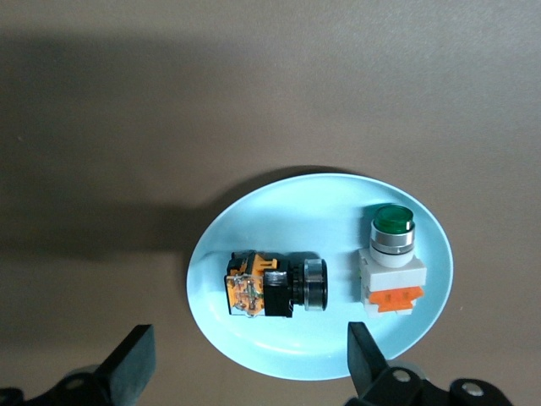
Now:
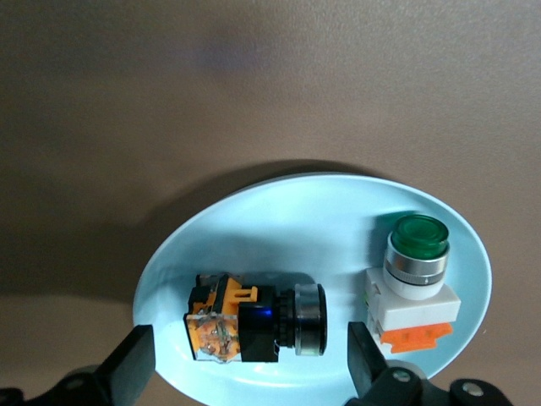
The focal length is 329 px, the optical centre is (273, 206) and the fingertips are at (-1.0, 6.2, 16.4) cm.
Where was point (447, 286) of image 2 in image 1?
[417, 258]
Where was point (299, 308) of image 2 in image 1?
[307, 274]
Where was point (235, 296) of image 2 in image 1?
[260, 265]
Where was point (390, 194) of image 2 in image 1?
[372, 190]
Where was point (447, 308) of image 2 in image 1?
[417, 273]
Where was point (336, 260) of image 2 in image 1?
[335, 241]
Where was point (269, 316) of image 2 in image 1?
[285, 279]
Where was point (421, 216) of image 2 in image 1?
[395, 206]
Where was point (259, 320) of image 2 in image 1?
[278, 282]
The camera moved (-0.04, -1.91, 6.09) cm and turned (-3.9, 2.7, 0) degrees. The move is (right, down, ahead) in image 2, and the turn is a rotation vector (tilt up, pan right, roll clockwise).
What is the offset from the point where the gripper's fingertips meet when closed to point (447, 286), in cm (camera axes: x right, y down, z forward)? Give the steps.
Match in image 1: (417, 258)
Lens distortion: small
Corrected for the turn = (417, 258) rotated by (3.9, -2.7, 0) degrees = (398, 234)
Disparity in y = 234 − 286 = -52 px
Pixels from centre = 234 − 206 = 28 px
Depth = (focal length × move down − pixels from centre × move ahead) / disparity = (329 × (-1.91) − 28 × 6.09) / (-52) = (-628.39 − 170.52) / (-52) = -798.91 / (-52) = 15.4 cm
Right of the camera = (x − centre x) × depth / focal length = (447 − 273) × 15.4 / 329 = 8.1 cm
Down from the camera = (y − centre y) × depth / focal length = (286 − 206) × 15.4 / 329 = 3.7 cm
Offset = (right, down, depth) − fingertips = (8.1, 3.7, 15.4) − (-1.0, 6.2, 16.4) = (9.1, -2.5, -1.0) cm
Between the fingers? no
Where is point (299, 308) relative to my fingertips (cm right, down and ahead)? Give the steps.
Match in image 1: (307, 274)
Lens distortion: small
Corrected for the turn = (307, 274) rotated by (3.9, -2.7, 0) degrees = (291, 251)
Disparity in y = 251 − 308 = -57 px
Pixels from centre = 251 − 206 = 45 px
Depth = (focal length × move down − pixels from centre × move ahead) / disparity = (329 × (-1.91) − 45 × 6.09) / (-57) = (-628.39 − 274.05) / (-57) = -902.44 / (-57) = 15.8 cm
Right of the camera = (x − centre x) × depth / focal length = (299 − 273) × 15.8 / 329 = 1.2 cm
Down from the camera = (y − centre y) × depth / focal length = (308 − 206) × 15.8 / 329 = 4.9 cm
Offset = (right, down, depth) − fingertips = (1.2, 4.9, 15.8) − (-1.0, 6.2, 16.4) = (2.2, -1.3, -0.6) cm
Between the fingers? maybe
